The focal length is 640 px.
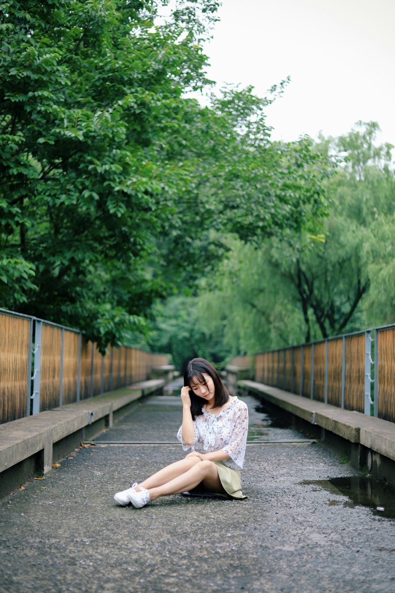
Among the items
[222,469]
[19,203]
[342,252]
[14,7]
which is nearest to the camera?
[222,469]

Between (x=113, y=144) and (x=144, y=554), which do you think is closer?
(x=144, y=554)

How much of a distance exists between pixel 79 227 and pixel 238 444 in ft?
28.0

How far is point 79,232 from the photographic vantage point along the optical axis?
13547 millimetres

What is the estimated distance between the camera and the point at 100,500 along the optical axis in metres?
5.79

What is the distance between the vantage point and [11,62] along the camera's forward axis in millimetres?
9391

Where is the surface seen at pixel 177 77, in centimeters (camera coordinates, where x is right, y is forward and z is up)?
(-47, 1516, 519)

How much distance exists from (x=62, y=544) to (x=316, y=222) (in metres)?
13.7

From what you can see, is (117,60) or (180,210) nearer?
(117,60)

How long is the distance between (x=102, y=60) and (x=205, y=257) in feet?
27.3

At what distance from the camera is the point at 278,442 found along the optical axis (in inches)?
397

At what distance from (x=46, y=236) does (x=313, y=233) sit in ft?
25.2

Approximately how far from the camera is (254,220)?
15383 millimetres

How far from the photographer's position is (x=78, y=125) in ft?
33.5

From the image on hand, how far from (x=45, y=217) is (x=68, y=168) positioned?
5.22 m

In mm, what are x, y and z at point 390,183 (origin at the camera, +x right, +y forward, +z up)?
(5594, 18594, 3278)

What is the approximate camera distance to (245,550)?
421cm

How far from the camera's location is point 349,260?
18.4 m

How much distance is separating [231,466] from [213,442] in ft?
0.89

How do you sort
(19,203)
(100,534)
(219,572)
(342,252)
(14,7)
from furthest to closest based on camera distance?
(342,252) → (19,203) → (14,7) → (100,534) → (219,572)

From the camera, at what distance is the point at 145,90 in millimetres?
11562

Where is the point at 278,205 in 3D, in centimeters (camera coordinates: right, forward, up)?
(192, 1520, 217)
